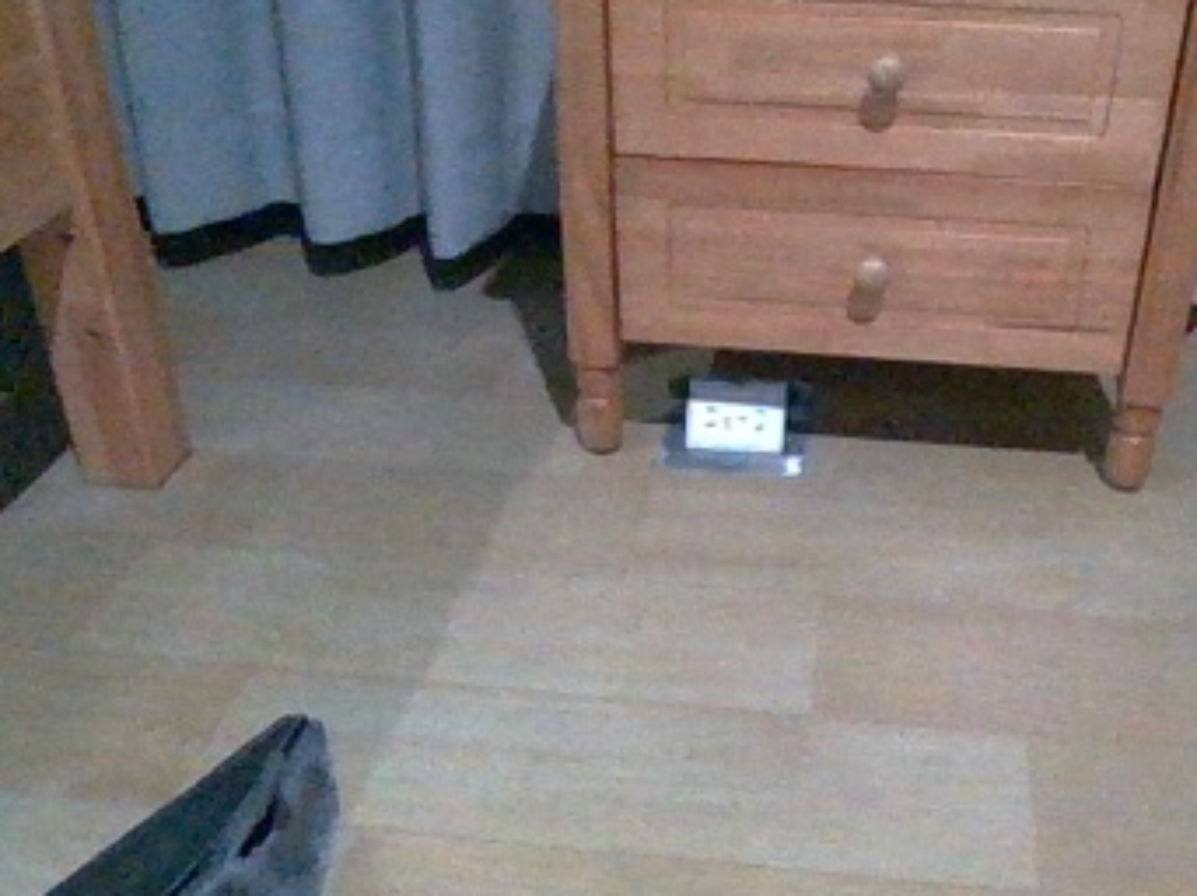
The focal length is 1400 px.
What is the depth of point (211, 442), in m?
1.136
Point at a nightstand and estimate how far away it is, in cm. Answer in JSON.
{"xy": [904, 12], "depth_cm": 90.3}
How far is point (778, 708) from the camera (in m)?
0.886
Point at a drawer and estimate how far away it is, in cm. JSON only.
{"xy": [754, 54], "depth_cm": 93.0}
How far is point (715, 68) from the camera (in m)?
0.937
